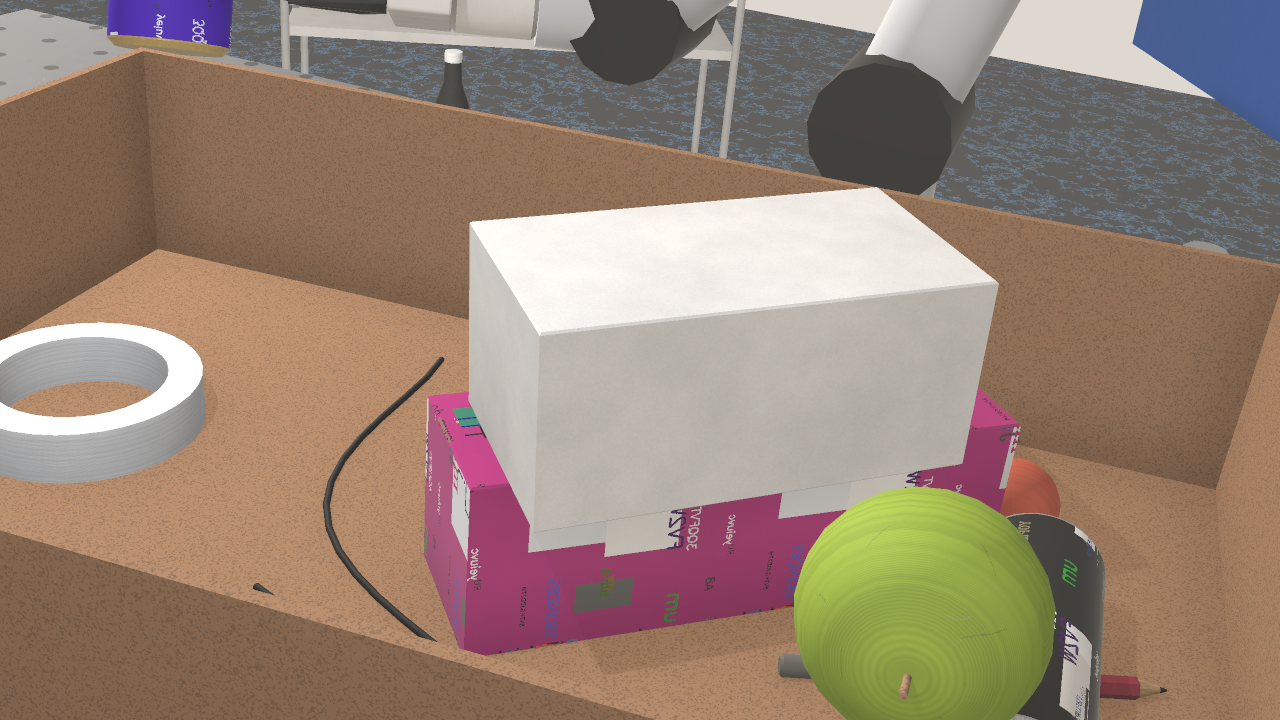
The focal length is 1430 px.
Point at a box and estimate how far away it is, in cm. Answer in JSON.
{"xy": [719, 351], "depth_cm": 47.0}
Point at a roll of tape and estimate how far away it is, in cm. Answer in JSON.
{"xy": [104, 434], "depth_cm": 60.8}
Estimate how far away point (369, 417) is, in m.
0.684
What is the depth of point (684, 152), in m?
0.708
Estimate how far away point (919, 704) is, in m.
0.417
